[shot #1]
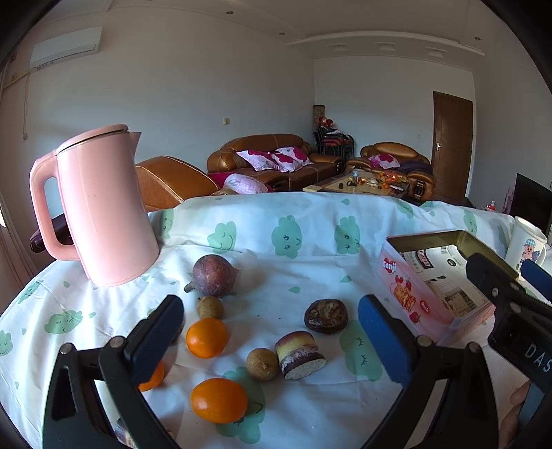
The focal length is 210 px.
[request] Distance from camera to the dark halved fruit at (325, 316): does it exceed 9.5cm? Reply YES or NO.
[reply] YES
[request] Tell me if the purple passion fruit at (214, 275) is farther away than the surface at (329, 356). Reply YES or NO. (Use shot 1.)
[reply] YES
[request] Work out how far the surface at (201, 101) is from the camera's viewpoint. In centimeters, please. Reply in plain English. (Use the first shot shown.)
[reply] The estimated depth of the surface at (201, 101) from the camera is 213.3cm.
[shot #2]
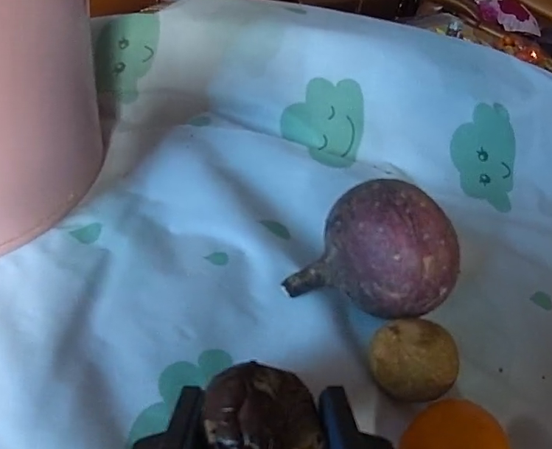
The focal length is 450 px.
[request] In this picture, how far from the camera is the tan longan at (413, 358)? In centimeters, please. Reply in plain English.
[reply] The image puts the tan longan at (413, 358) at a depth of 12.4cm.
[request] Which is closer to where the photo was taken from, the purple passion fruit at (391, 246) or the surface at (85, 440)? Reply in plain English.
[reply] Looking at the purple passion fruit at (391, 246) and the surface at (85, 440), the camera sits closer to the surface at (85, 440).
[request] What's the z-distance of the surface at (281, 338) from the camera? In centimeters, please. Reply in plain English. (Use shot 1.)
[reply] The camera sees the surface at (281, 338) at a depth of 15.1cm.
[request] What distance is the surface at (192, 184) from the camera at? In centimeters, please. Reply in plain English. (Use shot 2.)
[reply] Judging by eye, the surface at (192, 184) is 19.1cm from the camera.
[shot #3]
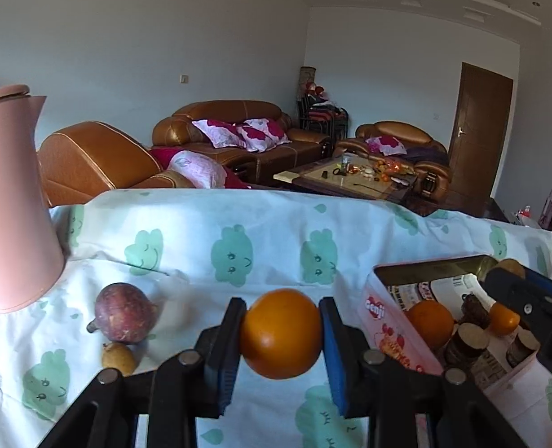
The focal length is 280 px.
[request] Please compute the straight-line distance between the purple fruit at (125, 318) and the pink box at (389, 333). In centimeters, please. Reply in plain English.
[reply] The segment joining the purple fruit at (125, 318) and the pink box at (389, 333) has a length of 19.7cm.
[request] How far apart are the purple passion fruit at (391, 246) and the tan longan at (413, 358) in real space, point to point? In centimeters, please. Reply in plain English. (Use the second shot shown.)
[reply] The 3D distance between the purple passion fruit at (391, 246) and the tan longan at (413, 358) comes to 3.4cm.
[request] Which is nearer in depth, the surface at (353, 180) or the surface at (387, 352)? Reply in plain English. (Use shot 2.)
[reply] For the surface at (353, 180) versus the surface at (387, 352), closer to the camera is the surface at (387, 352).
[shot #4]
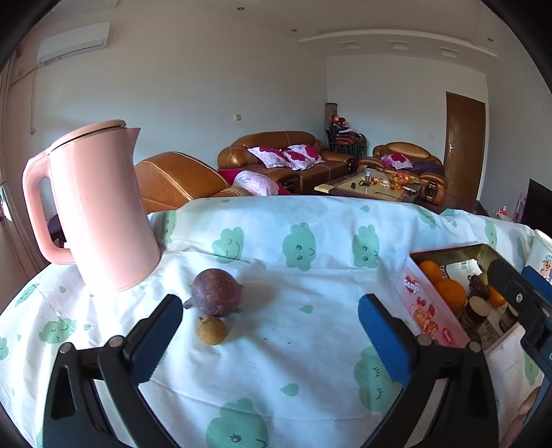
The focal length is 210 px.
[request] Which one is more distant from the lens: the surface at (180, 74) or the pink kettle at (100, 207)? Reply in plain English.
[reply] Of the surface at (180, 74) and the pink kettle at (100, 207), the one sitting further away is the surface at (180, 74).
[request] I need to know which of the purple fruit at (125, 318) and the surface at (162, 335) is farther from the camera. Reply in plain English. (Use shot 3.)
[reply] Of the purple fruit at (125, 318) and the surface at (162, 335), the more remote from the camera is the surface at (162, 335).
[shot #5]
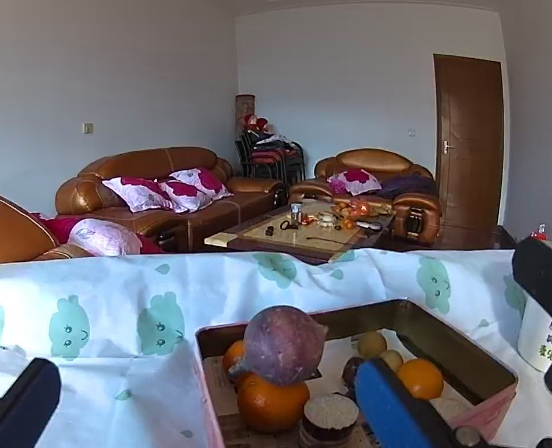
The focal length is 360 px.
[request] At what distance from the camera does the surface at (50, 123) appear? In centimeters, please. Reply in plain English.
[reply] The depth of the surface at (50, 123) is 222.1cm.
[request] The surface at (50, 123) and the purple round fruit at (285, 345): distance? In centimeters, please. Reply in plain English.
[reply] Going straight from the surface at (50, 123) to the purple round fruit at (285, 345) covers 276.7cm.
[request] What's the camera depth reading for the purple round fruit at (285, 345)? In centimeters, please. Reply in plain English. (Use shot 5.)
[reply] The purple round fruit at (285, 345) lies at roughly 18.6cm from the camera.
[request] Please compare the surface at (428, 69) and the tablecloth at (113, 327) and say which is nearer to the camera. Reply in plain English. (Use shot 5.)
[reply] Between the tablecloth at (113, 327) and the surface at (428, 69), the nearer to the camera turns out to be the tablecloth at (113, 327).
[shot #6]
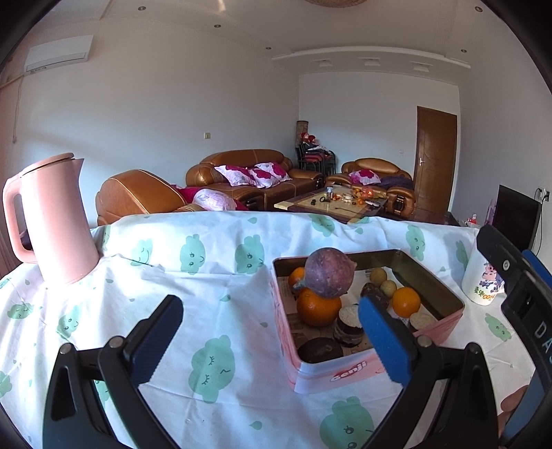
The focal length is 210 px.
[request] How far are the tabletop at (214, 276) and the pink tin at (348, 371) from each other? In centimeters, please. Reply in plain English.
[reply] The segment joining the tabletop at (214, 276) and the pink tin at (348, 371) has a length of 21.3cm.
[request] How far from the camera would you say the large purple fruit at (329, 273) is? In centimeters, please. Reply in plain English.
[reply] The camera is separated from the large purple fruit at (329, 273) by 17.3cm.
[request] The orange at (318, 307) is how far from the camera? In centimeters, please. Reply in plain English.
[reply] The orange at (318, 307) appears at a camera distance of 19.6cm.
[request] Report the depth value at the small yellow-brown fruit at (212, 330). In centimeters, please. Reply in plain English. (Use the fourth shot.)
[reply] From the lens, the small yellow-brown fruit at (212, 330) is about 16.1cm away.
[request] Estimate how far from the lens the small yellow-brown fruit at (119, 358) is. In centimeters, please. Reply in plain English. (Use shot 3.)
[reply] The camera sees the small yellow-brown fruit at (119, 358) at a depth of 14.7cm.
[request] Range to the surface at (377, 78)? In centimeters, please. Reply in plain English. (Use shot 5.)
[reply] The surface at (377, 78) has a depth from the camera of 409.0cm.
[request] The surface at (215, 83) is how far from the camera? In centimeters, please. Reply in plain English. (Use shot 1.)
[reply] The surface at (215, 83) has a depth from the camera of 218.6cm.
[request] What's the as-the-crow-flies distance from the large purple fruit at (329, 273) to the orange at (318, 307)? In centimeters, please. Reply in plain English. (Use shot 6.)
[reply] In the real scene, the large purple fruit at (329, 273) and the orange at (318, 307) are separated by 4.6cm, point to point.
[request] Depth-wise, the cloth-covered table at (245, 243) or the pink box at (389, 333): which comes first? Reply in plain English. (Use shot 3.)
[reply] The nearer to the camera, of the cloth-covered table at (245, 243) and the pink box at (389, 333), is the pink box.
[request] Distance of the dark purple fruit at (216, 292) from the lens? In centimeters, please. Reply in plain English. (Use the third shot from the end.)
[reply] Judging by eye, the dark purple fruit at (216, 292) is 17.6cm from the camera.
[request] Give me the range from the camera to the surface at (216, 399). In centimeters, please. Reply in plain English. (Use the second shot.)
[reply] The camera sees the surface at (216, 399) at a depth of 9.5cm.
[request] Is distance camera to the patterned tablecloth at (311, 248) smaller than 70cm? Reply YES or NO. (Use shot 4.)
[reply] YES
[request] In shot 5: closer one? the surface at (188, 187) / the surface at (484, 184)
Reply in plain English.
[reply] From the camera's viewpoint, the closer of the surface at (188, 187) and the surface at (484, 184) is the surface at (188, 187).
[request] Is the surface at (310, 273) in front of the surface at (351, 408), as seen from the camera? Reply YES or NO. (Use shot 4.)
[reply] NO
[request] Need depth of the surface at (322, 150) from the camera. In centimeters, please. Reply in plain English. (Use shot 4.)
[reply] The estimated depth of the surface at (322, 150) from the camera is 351.0cm.
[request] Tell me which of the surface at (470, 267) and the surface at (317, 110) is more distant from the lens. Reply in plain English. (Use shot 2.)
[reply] Comparing the surface at (470, 267) with the surface at (317, 110), the object at greater depth is the surface at (317, 110).
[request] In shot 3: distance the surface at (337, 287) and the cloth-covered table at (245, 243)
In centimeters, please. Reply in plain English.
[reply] The 3D distance between the surface at (337, 287) and the cloth-covered table at (245, 243) comes to 10.3cm.
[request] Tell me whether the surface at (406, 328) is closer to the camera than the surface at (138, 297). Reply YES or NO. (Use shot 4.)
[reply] YES
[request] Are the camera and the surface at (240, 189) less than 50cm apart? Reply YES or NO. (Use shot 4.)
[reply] NO
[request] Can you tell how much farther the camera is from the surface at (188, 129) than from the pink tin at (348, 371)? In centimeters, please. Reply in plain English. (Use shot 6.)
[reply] The depth gap between the pink tin at (348, 371) and the farther surface at (188, 129) is 220.8cm.
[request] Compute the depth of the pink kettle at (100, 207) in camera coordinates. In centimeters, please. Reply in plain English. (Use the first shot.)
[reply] From the lens, the pink kettle at (100, 207) is about 20.2cm away.
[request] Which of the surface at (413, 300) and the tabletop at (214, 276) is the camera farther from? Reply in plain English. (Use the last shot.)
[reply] Of the surface at (413, 300) and the tabletop at (214, 276), the more remote from the camera is the tabletop at (214, 276).
